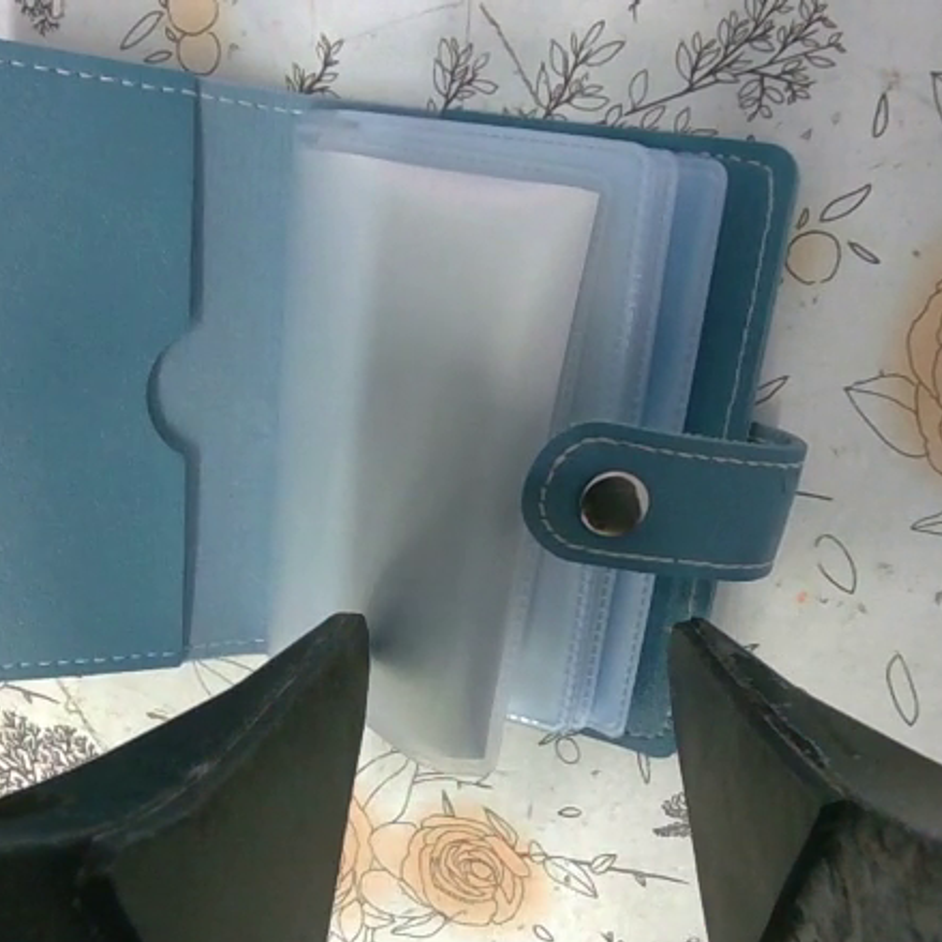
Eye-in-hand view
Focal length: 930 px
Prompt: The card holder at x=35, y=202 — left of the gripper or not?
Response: Yes.

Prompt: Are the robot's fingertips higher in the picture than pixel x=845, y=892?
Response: Yes.

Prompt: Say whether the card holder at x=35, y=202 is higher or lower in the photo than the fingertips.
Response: In the photo, the card holder at x=35, y=202 appears higher than the fingertips.

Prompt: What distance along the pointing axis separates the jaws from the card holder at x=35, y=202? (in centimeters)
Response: Roughly 3.7 cm ahead of the tips.

